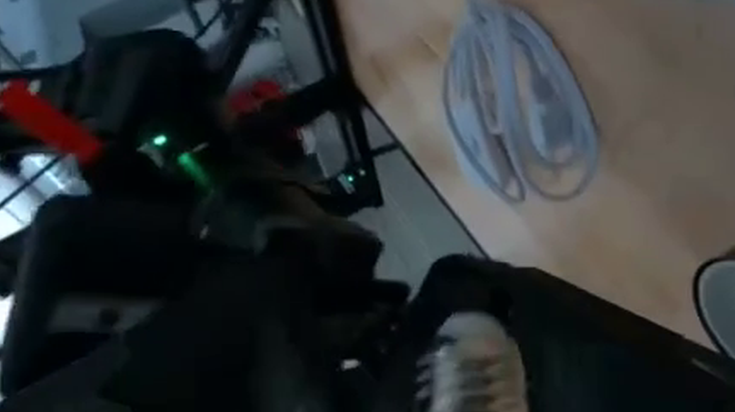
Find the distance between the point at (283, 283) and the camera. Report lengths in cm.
I'd estimate 15.3 centimetres.
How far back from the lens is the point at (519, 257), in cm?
The camera is 45.8 centimetres from the point at (519, 257).
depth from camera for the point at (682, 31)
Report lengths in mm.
The depth is 195 millimetres.
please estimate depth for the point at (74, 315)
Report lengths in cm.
Its depth is about 14.9 centimetres.
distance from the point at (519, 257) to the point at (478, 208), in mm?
Estimated: 57 millimetres.
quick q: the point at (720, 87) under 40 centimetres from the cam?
Yep
